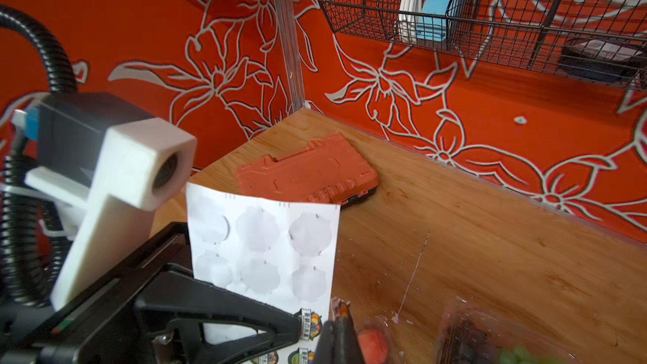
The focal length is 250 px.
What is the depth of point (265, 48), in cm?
72.2
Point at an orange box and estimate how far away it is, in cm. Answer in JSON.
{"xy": [324, 174], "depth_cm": 52.9}
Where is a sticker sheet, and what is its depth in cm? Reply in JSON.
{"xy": [262, 244], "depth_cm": 13.5}
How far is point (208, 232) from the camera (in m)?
0.135
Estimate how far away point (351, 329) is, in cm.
8.6
